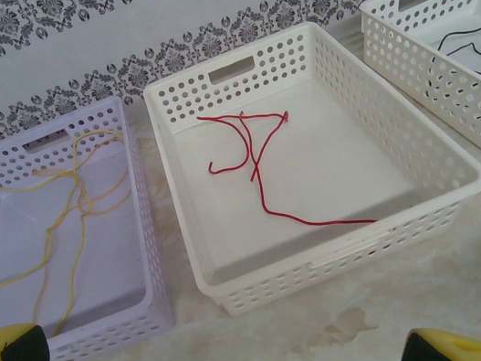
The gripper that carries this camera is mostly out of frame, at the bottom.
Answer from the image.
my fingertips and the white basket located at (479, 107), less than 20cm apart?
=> No.
